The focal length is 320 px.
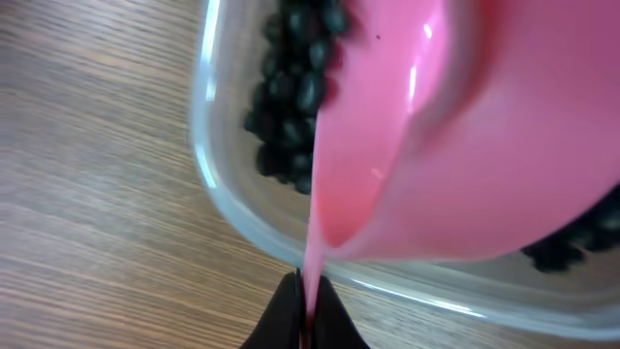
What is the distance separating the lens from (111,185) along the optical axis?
16.5 centimetres

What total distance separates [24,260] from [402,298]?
22.4cm

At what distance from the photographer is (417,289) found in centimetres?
18.2

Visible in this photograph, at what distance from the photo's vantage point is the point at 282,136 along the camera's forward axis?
0.318ft

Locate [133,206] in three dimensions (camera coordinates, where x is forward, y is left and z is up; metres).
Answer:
(0.169, 0.094, -0.017)

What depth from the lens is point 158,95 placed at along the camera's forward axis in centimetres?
14.9

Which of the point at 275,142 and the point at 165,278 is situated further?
the point at 165,278

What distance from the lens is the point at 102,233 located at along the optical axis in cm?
17.5

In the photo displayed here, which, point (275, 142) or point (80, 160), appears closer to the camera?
point (275, 142)

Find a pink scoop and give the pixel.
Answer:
(465, 145)

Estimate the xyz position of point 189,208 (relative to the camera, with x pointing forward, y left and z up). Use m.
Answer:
(0.169, 0.063, -0.019)

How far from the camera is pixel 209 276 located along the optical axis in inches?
7.22

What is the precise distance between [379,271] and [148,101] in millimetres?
151

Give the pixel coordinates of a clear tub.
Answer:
[209,145]

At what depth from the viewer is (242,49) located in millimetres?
81

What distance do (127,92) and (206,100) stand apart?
0.319ft

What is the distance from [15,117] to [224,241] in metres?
0.120

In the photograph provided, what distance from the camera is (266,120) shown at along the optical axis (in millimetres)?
94

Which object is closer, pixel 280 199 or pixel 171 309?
pixel 280 199
